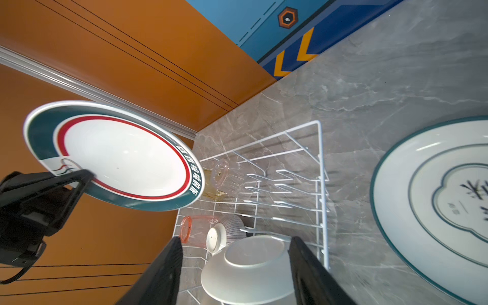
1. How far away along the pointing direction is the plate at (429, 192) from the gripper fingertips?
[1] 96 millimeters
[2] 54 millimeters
1
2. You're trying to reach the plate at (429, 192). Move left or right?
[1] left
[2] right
2
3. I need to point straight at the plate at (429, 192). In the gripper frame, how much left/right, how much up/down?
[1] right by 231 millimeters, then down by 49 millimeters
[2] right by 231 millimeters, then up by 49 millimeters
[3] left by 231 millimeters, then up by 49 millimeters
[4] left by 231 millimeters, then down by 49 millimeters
1
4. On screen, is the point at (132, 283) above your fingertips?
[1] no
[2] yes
1
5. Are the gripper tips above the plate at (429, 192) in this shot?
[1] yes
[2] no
2
